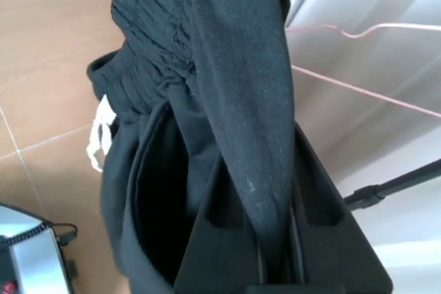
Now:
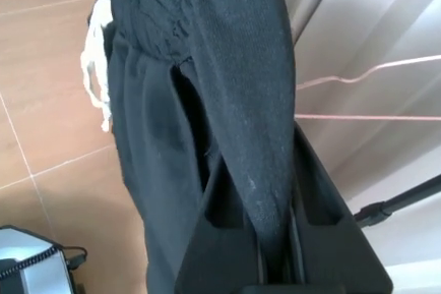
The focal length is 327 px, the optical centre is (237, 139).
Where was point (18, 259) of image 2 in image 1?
[7, 236]
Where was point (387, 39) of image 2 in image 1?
[389, 17]
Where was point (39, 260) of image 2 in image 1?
[28, 237]
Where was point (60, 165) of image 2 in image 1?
[48, 140]
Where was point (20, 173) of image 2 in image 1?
[6, 148]
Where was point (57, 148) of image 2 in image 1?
[44, 122]
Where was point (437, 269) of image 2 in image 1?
[424, 248]
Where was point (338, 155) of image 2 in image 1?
[332, 134]
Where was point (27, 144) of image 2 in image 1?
[13, 119]
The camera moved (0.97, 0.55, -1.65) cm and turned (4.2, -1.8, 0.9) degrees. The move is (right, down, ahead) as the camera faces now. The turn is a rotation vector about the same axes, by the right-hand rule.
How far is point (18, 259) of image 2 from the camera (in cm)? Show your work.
In image 1: (7, 236)
Lens distortion: small
Corrected for the turn = (7, 236) rotated by (-4.2, 1.8, -0.9) degrees = (18, 264)
Shift in y = 264 - 259 = 5 px, too small to triangulate
Depth ≈ 91.7 cm
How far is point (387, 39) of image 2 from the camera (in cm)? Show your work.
In image 1: (389, 17)
Lens distortion: small
Corrected for the turn = (389, 17) rotated by (-4.2, 1.8, -0.9) degrees = (396, 40)
Shift in x = 396 - 387 = 9 px, too small to triangulate
Depth ≈ 70.9 cm
